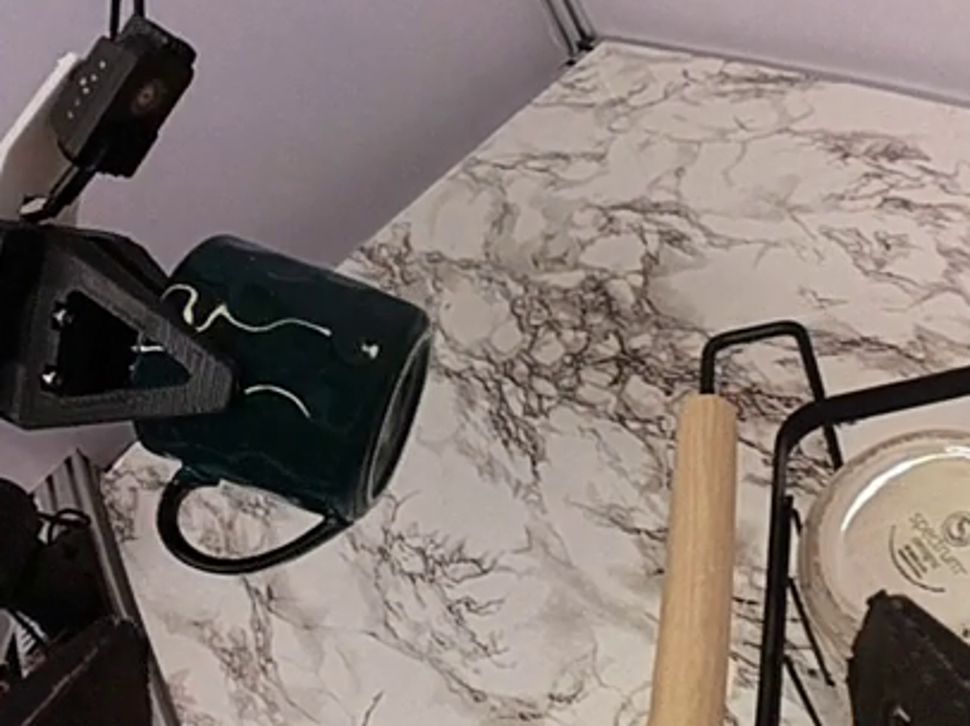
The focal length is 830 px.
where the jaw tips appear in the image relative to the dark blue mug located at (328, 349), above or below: Below.
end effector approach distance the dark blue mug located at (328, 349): 159 millimeters.
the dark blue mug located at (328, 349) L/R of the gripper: Left.
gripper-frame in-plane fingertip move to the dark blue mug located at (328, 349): Left: 51 millimeters / down: 53 millimeters.
